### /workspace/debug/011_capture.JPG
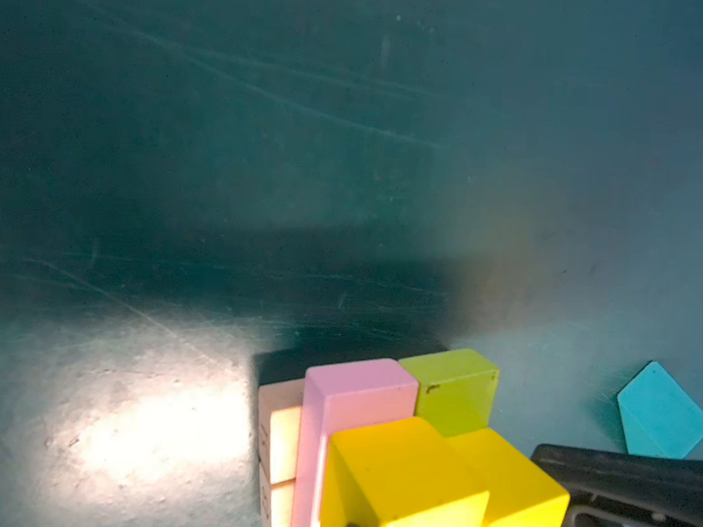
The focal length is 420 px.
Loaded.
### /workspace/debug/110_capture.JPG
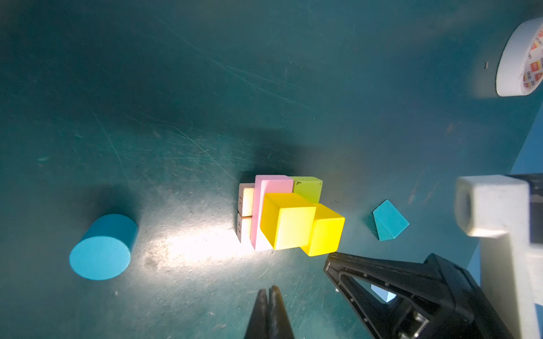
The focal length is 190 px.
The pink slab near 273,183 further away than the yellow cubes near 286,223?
yep
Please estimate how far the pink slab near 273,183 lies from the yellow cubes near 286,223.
34 mm
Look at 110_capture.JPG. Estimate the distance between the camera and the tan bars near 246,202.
164 mm
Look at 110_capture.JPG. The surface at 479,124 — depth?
302 mm
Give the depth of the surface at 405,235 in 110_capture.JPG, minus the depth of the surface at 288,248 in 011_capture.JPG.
193 mm
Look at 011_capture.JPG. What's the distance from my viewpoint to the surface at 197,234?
110 mm
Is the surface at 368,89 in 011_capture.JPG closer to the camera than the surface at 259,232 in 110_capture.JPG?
yep
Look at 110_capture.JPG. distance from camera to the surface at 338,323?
310 mm
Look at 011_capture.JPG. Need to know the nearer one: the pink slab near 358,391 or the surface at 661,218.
the pink slab near 358,391
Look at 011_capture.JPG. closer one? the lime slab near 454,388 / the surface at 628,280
the lime slab near 454,388
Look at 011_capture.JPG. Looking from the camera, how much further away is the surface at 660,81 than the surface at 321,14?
61 mm
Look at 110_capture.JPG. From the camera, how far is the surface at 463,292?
129 mm
